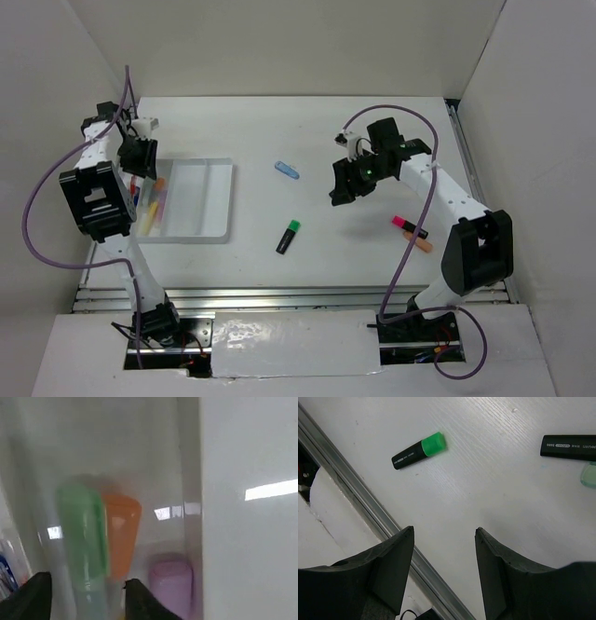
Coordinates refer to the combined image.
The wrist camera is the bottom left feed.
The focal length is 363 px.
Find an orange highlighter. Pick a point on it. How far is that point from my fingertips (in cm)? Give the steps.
Where the fingertips would meet: pixel (86, 582), depth ≈ 14.9 cm
Orange highlighter: pixel (123, 532), depth ≈ 17.4 cm
Ahead = object depth - fingertip depth = 17.4 - 14.9 = 2.5 cm
Right of the fingertips ≈ 1.7 cm
Down from the fingertips ≈ -2.2 cm
Straight-line distance = √(ahead² + right² + down²) = √(2.5² + 1.7² + (-2.2)²) = 3.7 cm
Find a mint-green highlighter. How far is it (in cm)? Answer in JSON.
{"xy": [83, 539], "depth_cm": 17.2}
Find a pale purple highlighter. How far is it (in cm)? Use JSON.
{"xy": [173, 585], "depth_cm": 19.1}
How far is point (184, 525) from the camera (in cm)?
19.3
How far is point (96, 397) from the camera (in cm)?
15.7
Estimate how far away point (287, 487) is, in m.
0.186
